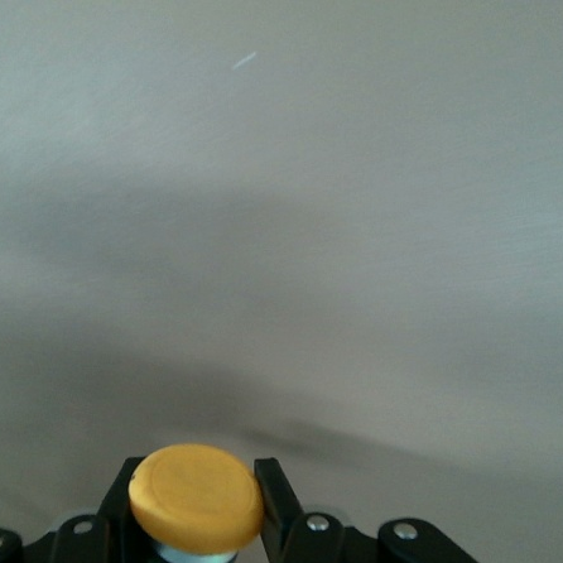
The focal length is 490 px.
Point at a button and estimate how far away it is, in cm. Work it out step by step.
Position in the image: (196, 497)
Opposite edges: (130, 499), (261, 499)
Span in the image = 261 - 130 = 131 px
Real span ≈ 3.5 cm
Depth = focal length · real span / span in the image = 490 · 3.5 / 131 = 13.1 cm
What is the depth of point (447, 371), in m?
0.20
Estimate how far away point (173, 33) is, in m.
0.20
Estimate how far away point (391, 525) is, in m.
0.11
